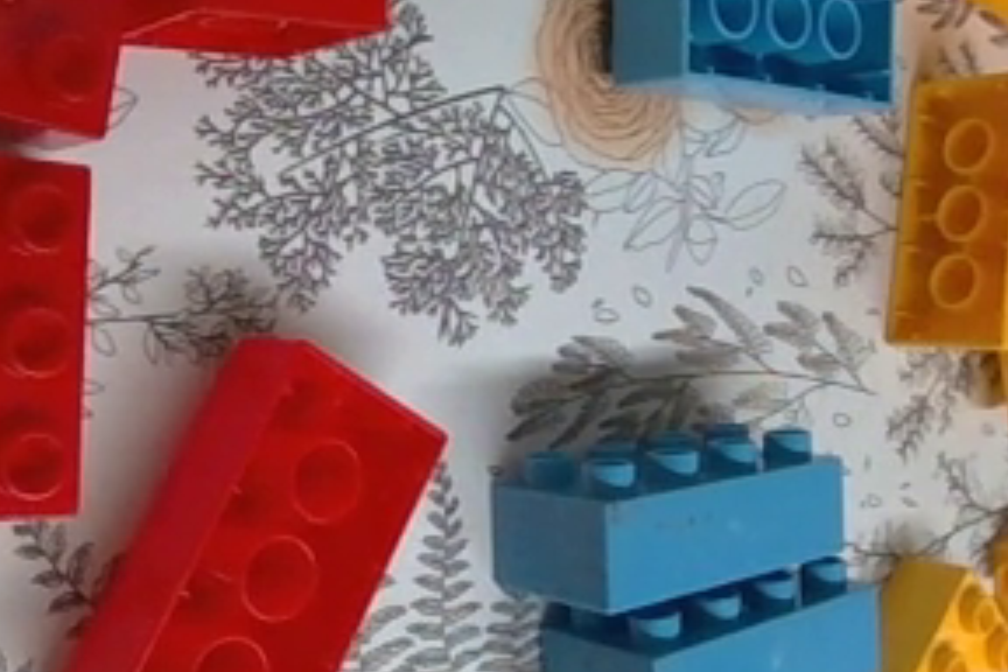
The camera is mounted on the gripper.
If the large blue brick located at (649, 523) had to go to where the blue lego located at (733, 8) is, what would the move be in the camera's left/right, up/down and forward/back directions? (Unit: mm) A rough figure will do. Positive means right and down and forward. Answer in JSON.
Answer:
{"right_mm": 19, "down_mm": -96, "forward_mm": 29}
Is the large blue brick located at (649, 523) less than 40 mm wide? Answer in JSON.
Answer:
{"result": true}
